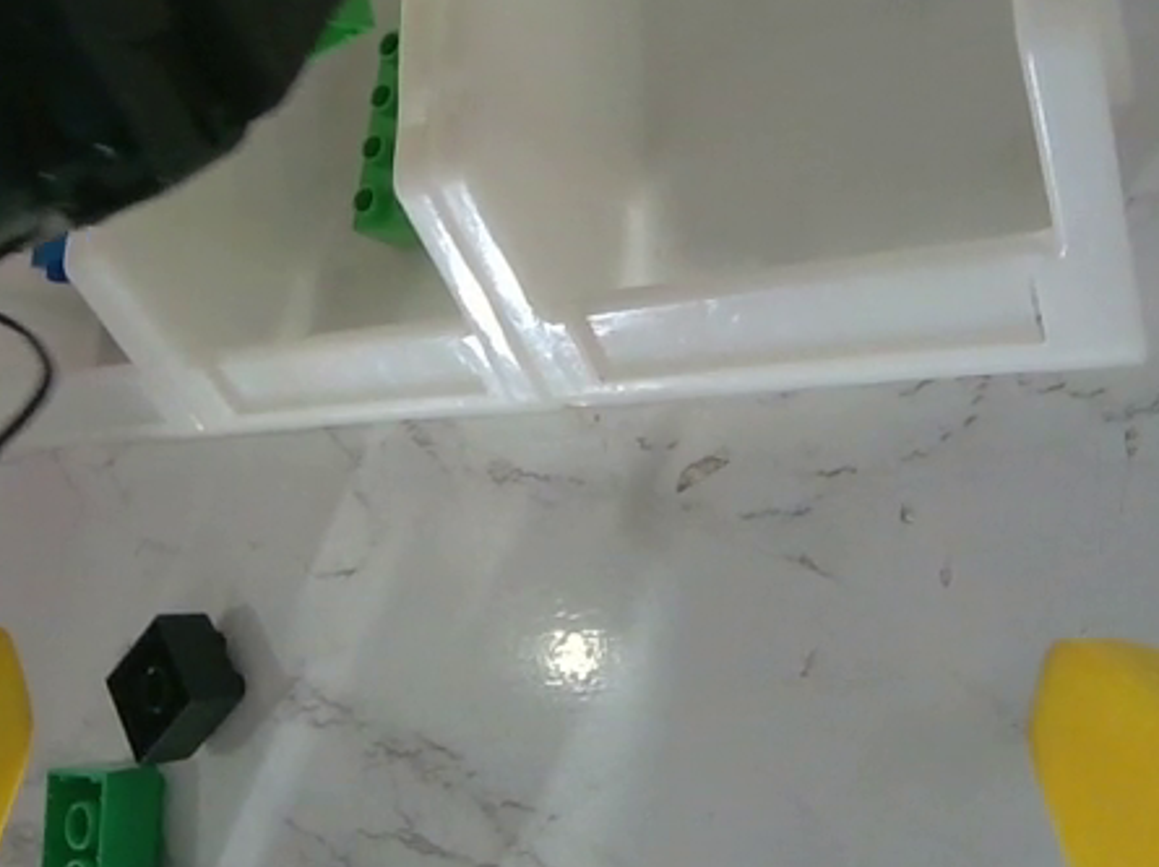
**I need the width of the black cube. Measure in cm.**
About 4 cm across.

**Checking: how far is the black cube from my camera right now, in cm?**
Close to 30 cm.

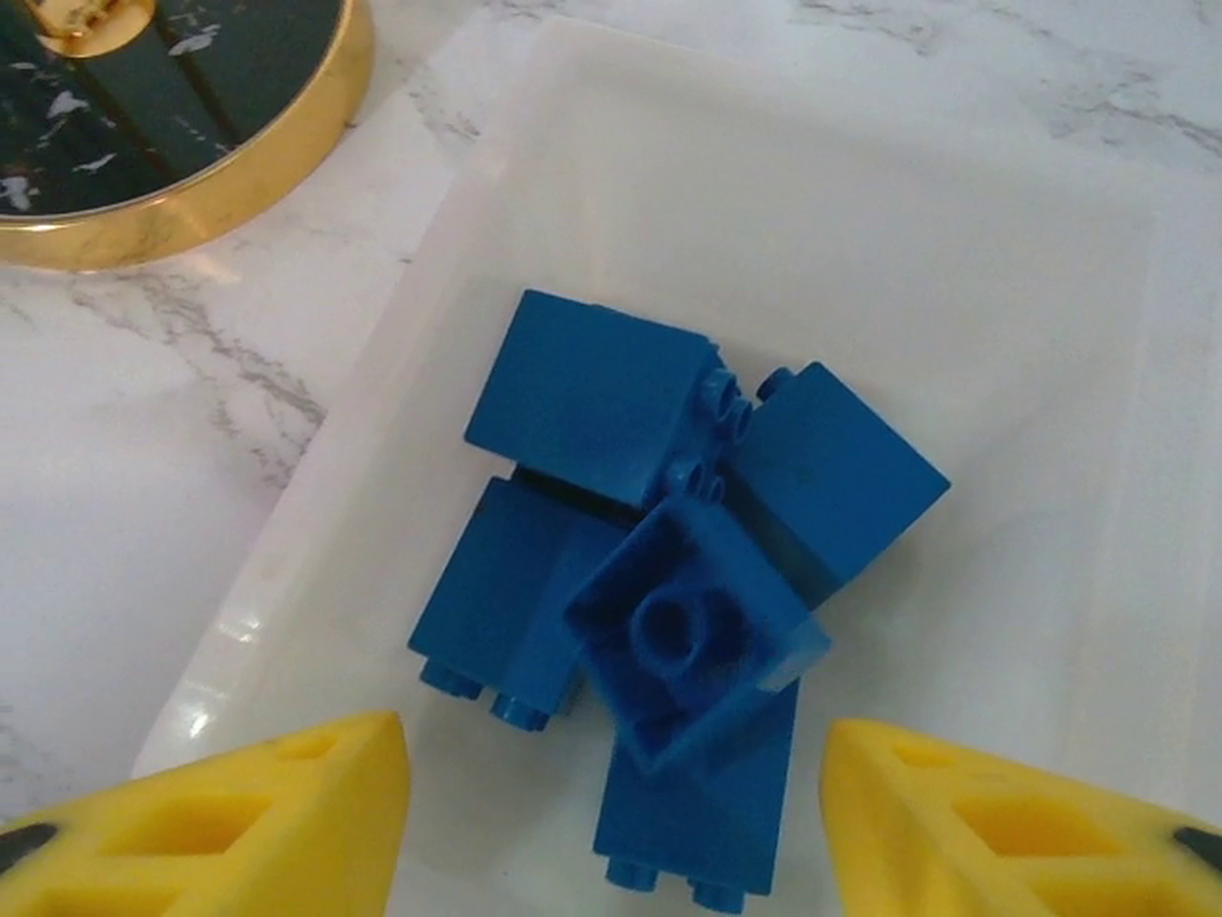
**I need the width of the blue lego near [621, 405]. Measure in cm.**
About 3 cm across.

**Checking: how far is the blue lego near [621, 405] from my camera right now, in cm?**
Close to 13 cm.

